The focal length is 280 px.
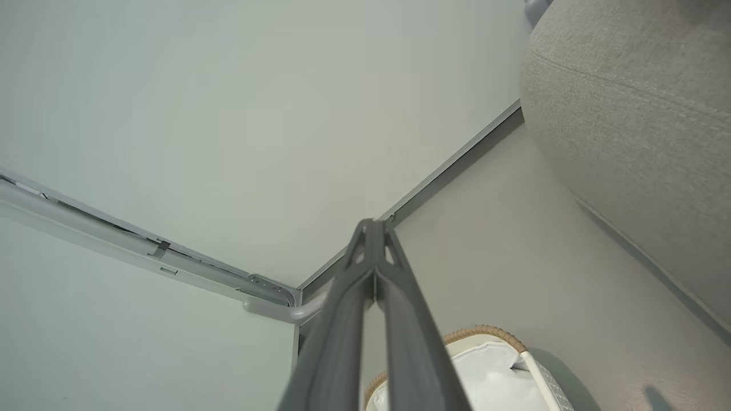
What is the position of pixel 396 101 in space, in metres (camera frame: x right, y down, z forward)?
(0.063, -0.212, 0.574)

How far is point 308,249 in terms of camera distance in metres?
0.811

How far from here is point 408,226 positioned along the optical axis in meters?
0.783

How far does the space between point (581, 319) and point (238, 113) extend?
0.679 metres

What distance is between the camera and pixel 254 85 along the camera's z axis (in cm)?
52.1

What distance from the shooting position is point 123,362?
492 millimetres

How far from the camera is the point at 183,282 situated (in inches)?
25.89

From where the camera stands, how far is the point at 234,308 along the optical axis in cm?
70.7

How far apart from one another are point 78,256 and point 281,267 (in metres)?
0.454

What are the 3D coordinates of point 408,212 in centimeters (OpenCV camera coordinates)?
(12.6, 2.2, 81.4)

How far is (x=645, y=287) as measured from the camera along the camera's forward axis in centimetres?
36.0

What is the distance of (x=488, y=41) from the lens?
52.1cm

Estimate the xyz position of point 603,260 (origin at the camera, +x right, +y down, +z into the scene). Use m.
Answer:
(0.359, 0.083, 0.411)

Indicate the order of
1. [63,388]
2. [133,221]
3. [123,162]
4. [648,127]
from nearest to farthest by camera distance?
[648,127] → [63,388] → [123,162] → [133,221]

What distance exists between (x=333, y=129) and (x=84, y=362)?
24.25 inches

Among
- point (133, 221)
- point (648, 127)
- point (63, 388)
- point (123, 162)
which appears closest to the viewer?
point (648, 127)

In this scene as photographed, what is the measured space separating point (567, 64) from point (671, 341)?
35.5 centimetres

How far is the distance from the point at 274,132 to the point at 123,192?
1.232 ft

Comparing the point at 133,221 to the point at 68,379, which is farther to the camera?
the point at 133,221

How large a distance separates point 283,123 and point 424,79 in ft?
0.970

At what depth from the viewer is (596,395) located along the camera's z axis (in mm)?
344

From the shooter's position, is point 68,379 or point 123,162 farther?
point 123,162

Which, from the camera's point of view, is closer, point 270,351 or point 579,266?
point 579,266
